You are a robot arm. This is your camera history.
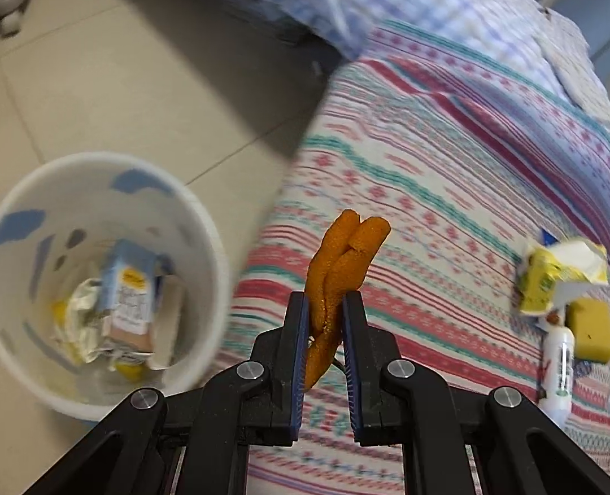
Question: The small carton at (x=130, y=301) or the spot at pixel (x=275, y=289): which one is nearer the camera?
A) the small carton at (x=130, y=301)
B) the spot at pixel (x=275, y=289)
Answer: B) the spot at pixel (x=275, y=289)

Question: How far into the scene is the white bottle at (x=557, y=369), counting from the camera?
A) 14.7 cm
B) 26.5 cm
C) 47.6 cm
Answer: B) 26.5 cm

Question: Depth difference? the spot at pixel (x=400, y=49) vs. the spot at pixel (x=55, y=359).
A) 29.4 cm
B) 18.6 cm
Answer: B) 18.6 cm

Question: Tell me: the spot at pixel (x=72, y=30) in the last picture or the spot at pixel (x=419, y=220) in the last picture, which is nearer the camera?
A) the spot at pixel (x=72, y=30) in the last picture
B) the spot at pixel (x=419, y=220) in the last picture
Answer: B) the spot at pixel (x=419, y=220) in the last picture

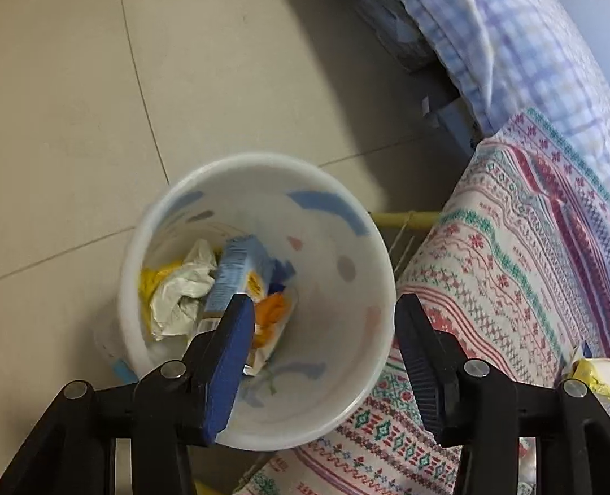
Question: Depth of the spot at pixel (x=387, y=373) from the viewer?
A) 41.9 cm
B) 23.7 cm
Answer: B) 23.7 cm

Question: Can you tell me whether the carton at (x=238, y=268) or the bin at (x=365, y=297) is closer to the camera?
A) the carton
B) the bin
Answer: B) the bin

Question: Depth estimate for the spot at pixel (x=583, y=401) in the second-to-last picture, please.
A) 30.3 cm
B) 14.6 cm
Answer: A) 30.3 cm

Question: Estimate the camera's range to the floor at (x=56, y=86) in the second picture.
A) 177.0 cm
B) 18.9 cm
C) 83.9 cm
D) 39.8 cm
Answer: D) 39.8 cm

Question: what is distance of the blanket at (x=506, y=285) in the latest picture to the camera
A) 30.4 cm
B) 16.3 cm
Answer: A) 30.4 cm

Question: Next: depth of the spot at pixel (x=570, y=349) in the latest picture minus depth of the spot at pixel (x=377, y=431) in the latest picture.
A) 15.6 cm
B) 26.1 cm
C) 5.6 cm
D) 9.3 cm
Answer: A) 15.6 cm

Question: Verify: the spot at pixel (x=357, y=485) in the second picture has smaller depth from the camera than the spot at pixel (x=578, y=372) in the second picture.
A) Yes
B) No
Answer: A) Yes

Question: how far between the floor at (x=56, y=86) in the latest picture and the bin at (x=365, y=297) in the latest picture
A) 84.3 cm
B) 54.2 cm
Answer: B) 54.2 cm

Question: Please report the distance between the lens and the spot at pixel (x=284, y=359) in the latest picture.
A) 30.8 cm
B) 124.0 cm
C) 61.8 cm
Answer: A) 30.8 cm

